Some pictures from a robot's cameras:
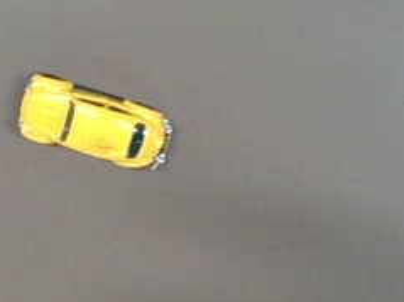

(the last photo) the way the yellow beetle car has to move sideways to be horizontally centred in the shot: right.
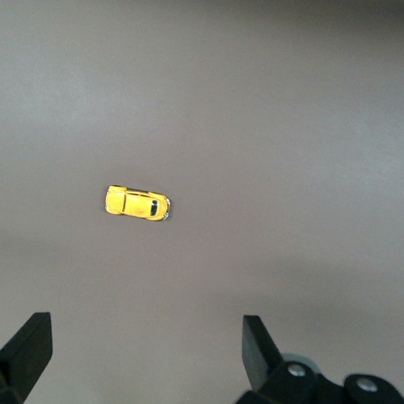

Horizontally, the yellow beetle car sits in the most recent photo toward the left.
